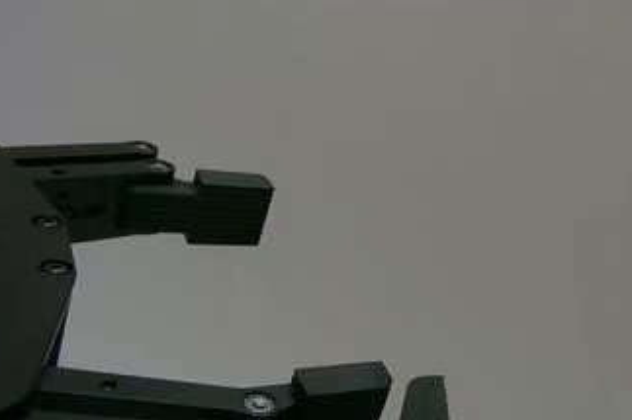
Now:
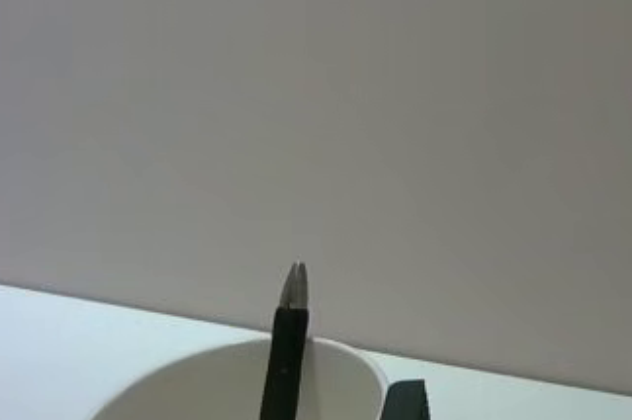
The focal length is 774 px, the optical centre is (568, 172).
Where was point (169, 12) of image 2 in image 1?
[441, 136]
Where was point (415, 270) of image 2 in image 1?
out of view
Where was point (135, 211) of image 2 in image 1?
[281, 342]
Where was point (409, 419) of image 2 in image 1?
on the gripper
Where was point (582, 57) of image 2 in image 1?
out of view
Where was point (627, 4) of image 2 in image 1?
out of view
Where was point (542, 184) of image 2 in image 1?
out of view
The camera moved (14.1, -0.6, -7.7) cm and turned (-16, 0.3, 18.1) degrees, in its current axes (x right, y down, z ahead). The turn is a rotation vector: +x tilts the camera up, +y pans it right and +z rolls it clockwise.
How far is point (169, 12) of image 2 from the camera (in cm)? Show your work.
In image 1: (441, 136)
Lens distortion: small
Without the rotation = (441, 136) rotated by (16, -0.3, -18.1) degrees = (391, -40)
Shift in x = 391 - 169 = 222 px
Pixels from centre = 391 - 568 = -177 px
Depth = (focal length × move right - pixels from centre × move ahead) / shift = (774 × 14.1 - (-177) × (-7.7)) / 222 = (10913.4 - 1362.9) / 222 = 9550.5 / 222 = 43.0 cm
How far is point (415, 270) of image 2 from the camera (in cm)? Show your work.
In image 1: out of view, so can't triangulate
Depth ≈ 43.7 cm
